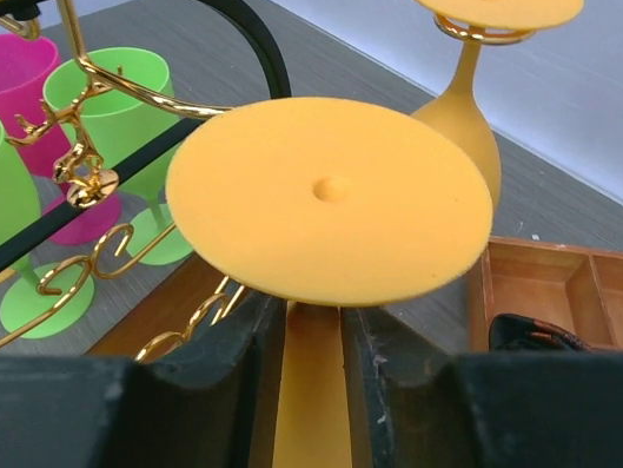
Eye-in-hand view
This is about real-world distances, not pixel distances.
Going straight from the point at (466, 183) to the point at (584, 309) covers 0.313 m.
distance from the point at (469, 139) to the point at (454, 101) is roughly 0.021 m
Of the point at (584, 309) and the point at (57, 20), the one farther from the camera is the point at (57, 20).
The depth of the point at (298, 248) is 0.100 m.
